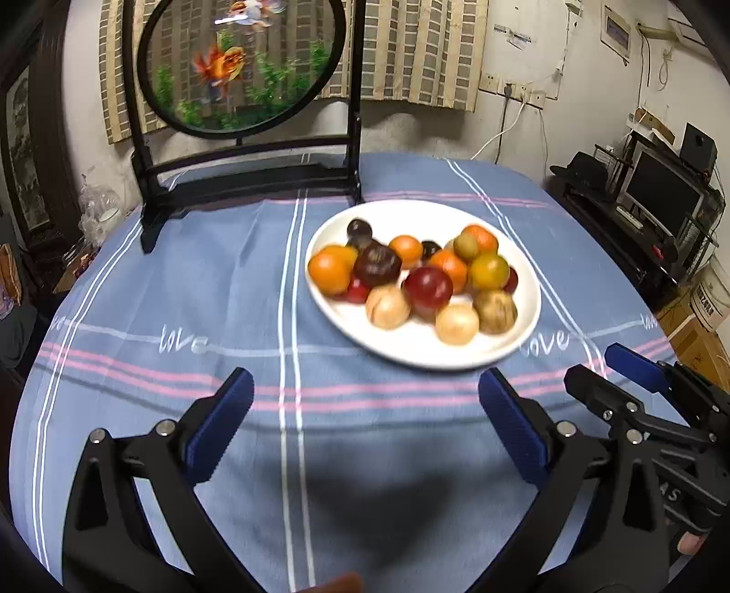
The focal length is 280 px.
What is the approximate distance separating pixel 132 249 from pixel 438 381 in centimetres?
45.7

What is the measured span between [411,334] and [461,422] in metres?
0.092

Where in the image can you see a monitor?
(662,196)

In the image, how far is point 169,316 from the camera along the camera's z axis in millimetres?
248

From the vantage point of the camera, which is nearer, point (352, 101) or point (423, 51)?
point (352, 101)

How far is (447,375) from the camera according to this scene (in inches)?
8.95

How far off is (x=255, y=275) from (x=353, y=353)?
0.460ft

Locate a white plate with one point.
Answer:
(413,354)

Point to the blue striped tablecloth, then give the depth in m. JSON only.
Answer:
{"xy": [183, 297], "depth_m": 0.268}

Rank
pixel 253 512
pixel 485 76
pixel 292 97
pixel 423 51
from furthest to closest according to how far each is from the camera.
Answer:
pixel 485 76 > pixel 423 51 > pixel 292 97 > pixel 253 512

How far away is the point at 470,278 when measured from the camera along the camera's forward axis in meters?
0.256

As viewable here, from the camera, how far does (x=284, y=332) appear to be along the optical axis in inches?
9.68

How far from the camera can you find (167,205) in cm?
36.9

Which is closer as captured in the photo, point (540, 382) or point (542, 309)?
point (540, 382)

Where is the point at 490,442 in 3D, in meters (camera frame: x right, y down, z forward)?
(0.100, 0.121, 0.183)

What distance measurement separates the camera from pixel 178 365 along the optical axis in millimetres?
210

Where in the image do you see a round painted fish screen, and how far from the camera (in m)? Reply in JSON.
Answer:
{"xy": [237, 69], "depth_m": 0.262}

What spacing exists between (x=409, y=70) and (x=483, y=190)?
61.4 centimetres

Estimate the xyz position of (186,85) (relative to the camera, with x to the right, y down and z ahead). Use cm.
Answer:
(-24.7, -28.4, 25.1)

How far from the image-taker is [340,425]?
19.4cm

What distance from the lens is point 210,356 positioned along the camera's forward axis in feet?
0.724
